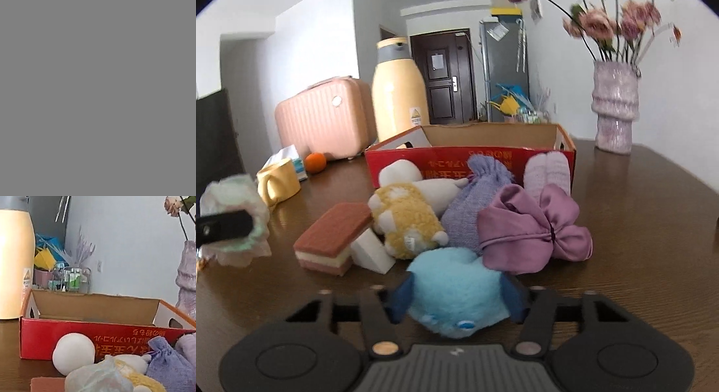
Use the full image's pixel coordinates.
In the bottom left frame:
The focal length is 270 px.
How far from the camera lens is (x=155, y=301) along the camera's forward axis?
0.68 meters

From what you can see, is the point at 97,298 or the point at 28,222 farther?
the point at 97,298

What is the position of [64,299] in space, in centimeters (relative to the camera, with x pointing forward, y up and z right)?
(63.7, -1.2, -7.9)

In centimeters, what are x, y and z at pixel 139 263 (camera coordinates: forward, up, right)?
(159.4, 18.5, 24.4)

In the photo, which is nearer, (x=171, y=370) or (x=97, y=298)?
(x=171, y=370)

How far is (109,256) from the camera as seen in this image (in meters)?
2.01

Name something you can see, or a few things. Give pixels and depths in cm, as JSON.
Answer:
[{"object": "red cardboard box", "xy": [108, 339], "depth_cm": 43.0}]

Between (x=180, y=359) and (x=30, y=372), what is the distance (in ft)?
0.72

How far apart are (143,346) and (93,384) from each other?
0.34 meters

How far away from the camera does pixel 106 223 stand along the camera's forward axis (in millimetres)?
2086

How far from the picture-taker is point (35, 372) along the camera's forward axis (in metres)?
0.38

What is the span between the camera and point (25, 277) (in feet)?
1.98

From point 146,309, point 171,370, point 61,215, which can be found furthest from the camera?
point 61,215

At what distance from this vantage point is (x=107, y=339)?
0.43 meters

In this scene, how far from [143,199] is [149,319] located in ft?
3.60

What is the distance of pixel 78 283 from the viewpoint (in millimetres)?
2217

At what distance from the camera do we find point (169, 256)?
131.0 centimetres

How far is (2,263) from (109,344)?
1.001 feet
